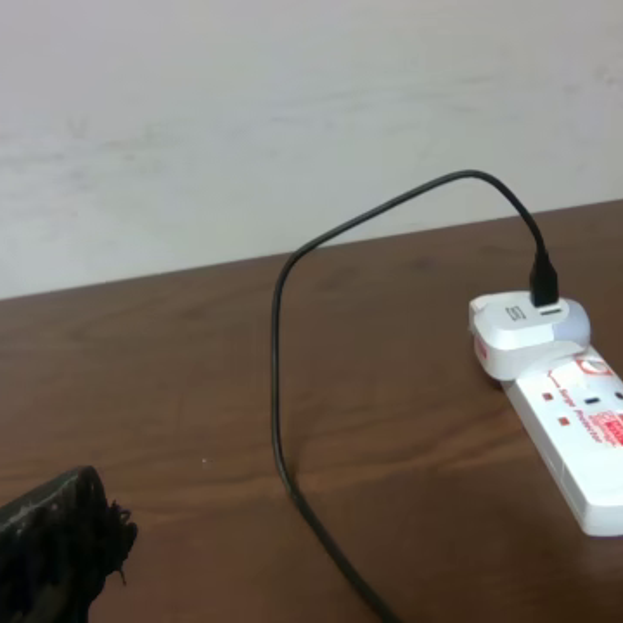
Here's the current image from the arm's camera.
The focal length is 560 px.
<question>If arms enter from the left and right edges of the photo and the nearer arm always does the grasp, should the left arm take the socket at <590, 424>?</question>
<answer>no</answer>
<question>Would a sideways shift to the camera's right take the gripper away from or toward the charger at <518, 331>?</question>
<answer>toward</answer>
